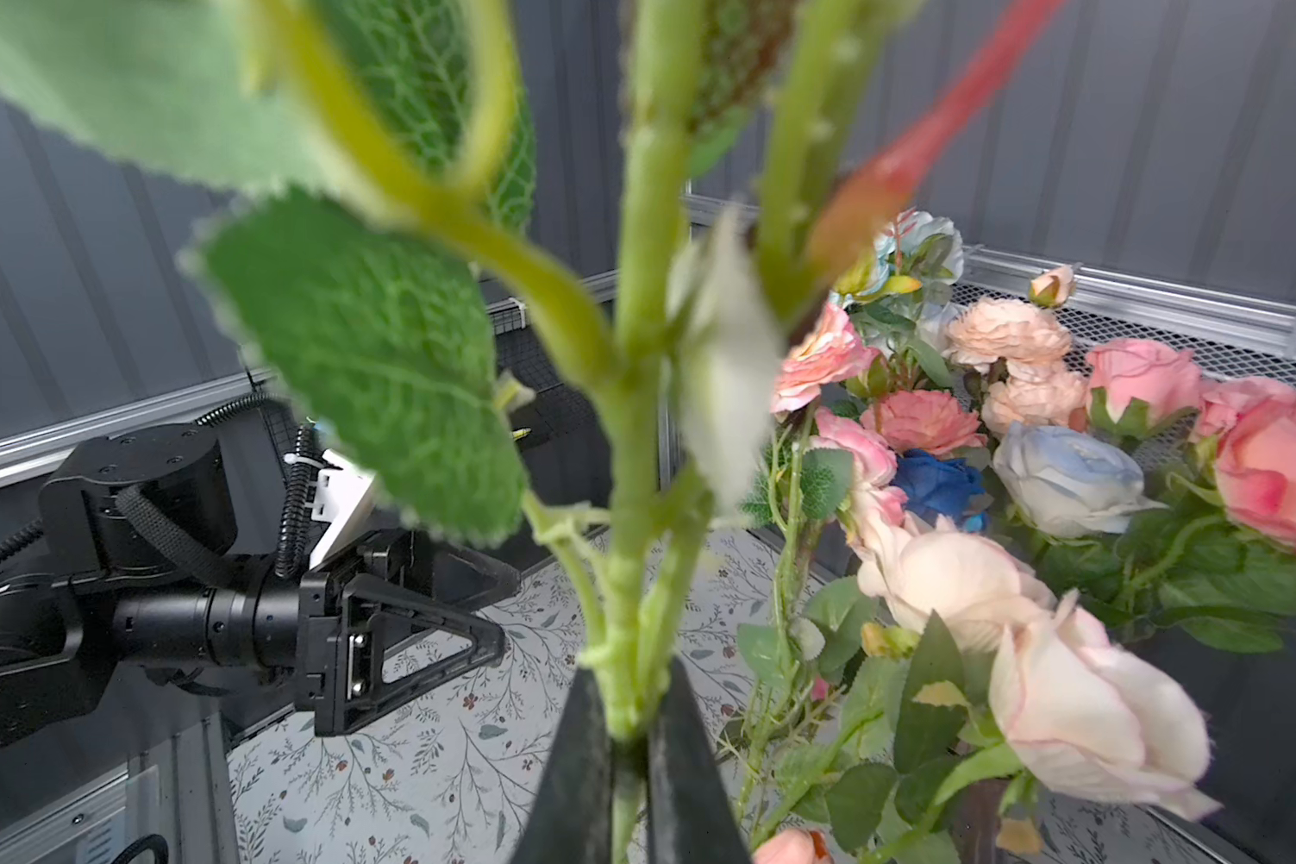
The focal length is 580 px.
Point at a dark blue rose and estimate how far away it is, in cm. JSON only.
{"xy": [936, 482], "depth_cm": 29.5}
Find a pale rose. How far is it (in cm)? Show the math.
Pixel: (1098, 719)
Endpoints: (1049, 787), (1154, 667)
Size in the image = sqrt((1154 - 1049)^2 + (787 - 667)^2) = 159 px
Real size: about 5.4 cm
Depth = focal length * real size / size in the image = 580 * 5.4 / 159 = 19.7 cm
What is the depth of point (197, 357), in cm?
59.8
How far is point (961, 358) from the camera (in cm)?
41.4
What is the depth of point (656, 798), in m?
0.068
